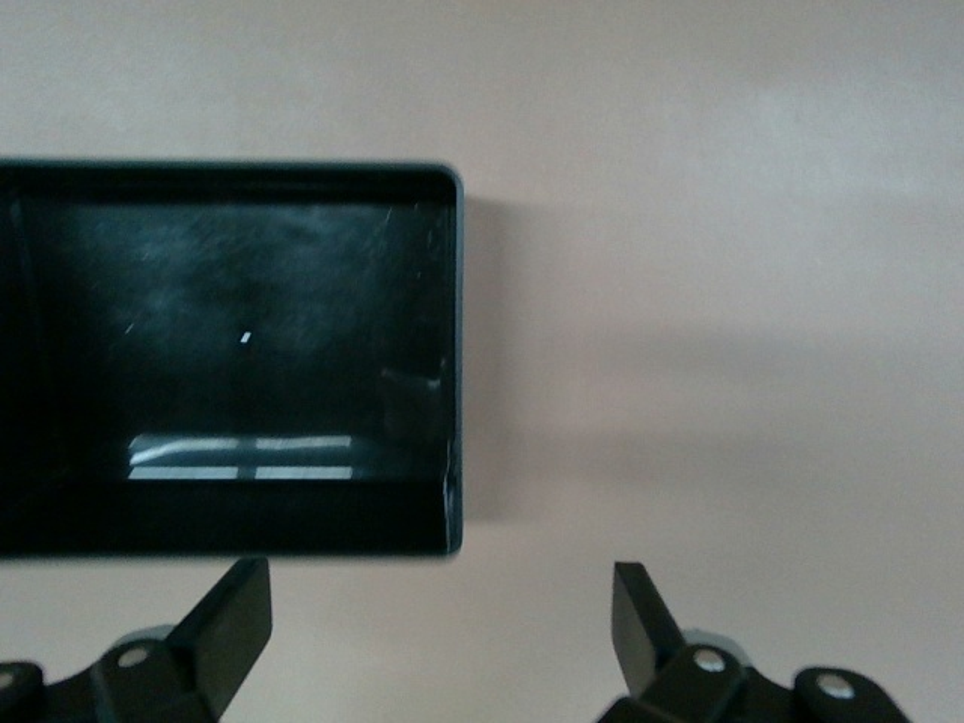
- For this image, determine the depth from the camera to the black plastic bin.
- about 433 mm
